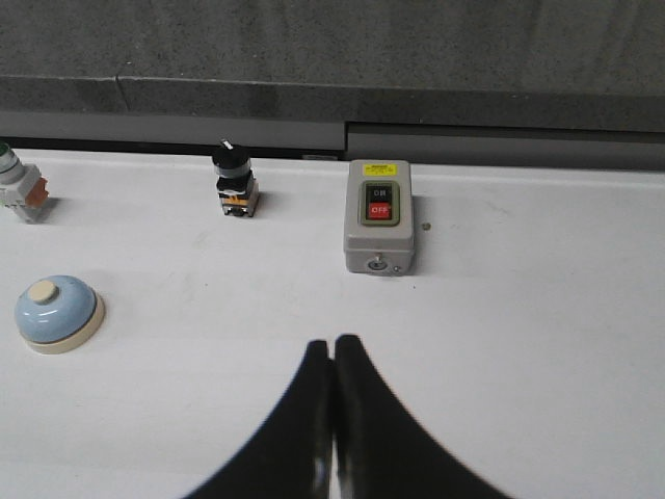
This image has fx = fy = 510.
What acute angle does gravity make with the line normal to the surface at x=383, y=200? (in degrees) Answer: 2
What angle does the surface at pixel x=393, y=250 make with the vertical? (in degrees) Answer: 1
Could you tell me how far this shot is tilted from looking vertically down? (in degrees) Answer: 41
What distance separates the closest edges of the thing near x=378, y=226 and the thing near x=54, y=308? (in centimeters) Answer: 20.3
